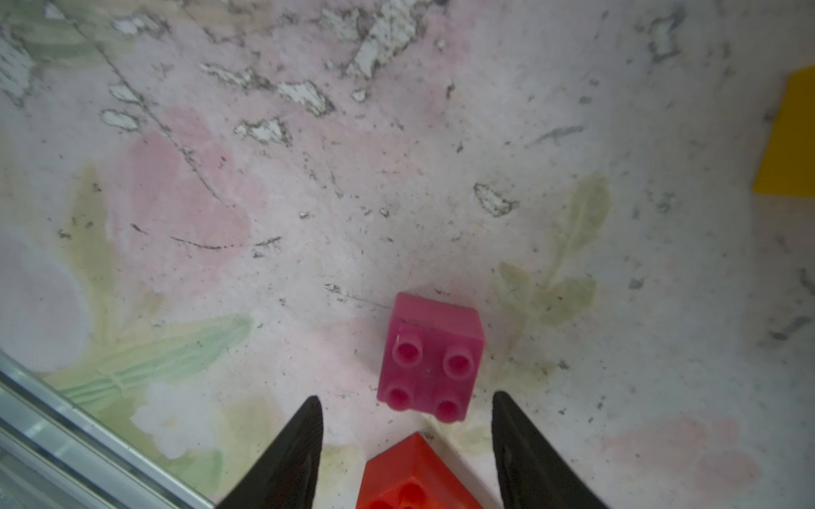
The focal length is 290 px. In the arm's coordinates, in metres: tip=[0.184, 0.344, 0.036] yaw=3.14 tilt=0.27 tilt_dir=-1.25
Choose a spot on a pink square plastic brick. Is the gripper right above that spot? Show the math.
Pink square plastic brick: pixel (431, 357)
Where the gripper would land: (405, 412)
Error right in the picture: about 0.008 m
Error up in the picture: about 0.018 m
Picture right, in the arm's axes = (cos(yaw), sin(yaw)) = (cos(3.14), sin(3.14)) = (-1.000, 0.002)
Picture up, in the arm's axes = (-sin(yaw), cos(yaw)) = (-0.002, -1.000)
Move = error right * picture right + error up * picture up = 0.008 * (-1.000, 0.002) + 0.018 * (-0.002, -1.000) = (-0.008, -0.018) m
New position = tip + move = (0.184, 0.344) + (-0.008, -0.018) = (0.176, 0.326) m
Distance to move = sqrt((-0.008)^2 + (-0.018)^2) = 0.01970 m
Lined up (within 0.02 m)? 0.01970 < 0.02, so yes
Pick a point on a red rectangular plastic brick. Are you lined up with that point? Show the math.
Red rectangular plastic brick: pixel (410, 480)
Where the gripper would land: (405, 412)
Error right in the picture: about 0.001 m
Error up in the picture: about -0.034 m
Picture right, in the arm's axes = (cos(yaw), sin(yaw)) = (cos(3.14), sin(3.14)) = (-1.000, 0.002)
Picture up, in the arm's axes = (-sin(yaw), cos(yaw)) = (-0.002, -1.000)
Move = error right * picture right + error up * picture up = 0.001 * (-1.000, 0.002) + (-0.034) * (-0.002, -1.000) = (-0.001, 0.034) m
New position = tip + move = (0.184, 0.344) + (-0.001, 0.034) = (0.183, 0.378) m
Distance to move = sqrt((-0.001)^2 + 0.034^2) = 0.034 m
Lined up (within 0.02 m)? 0.034 >= 0.02, so no
